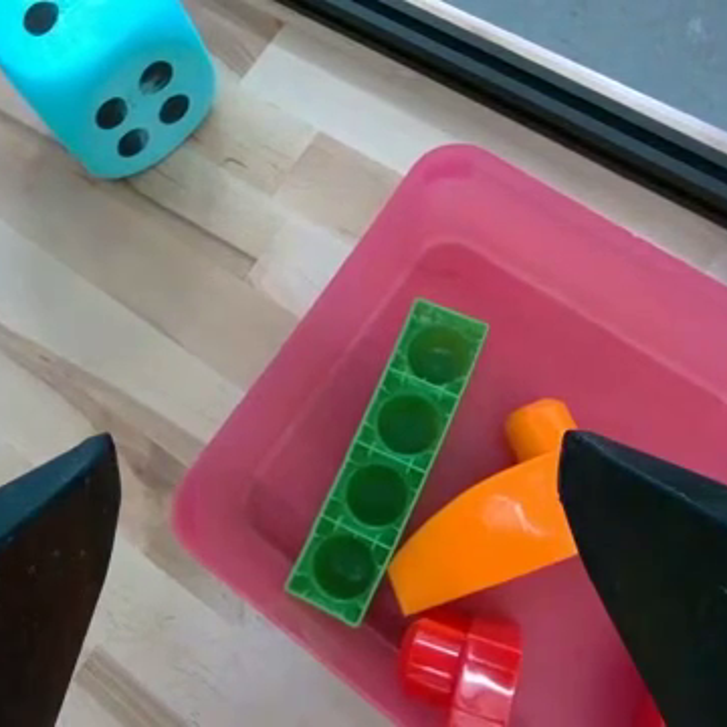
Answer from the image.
With pixel columns counted from the left edge, is the centre column minus the teal die located at (101,59)'s column negative or positive?
positive
Suppose someone exchanges the positions of the teal die located at (101,59) and the orange block located at (495,536); where would the teal die located at (101,59) sit relative to the orange block located at (495,536) in the photo, right or left?
right
Suppose you trimmed away the left half of the picture. Would most of the pink tray located at (685,372) remain?
yes
If this image were projected onto a see-through screen, is the pink tray located at (685,372) on the right or left for viewers on the projector's side?
right
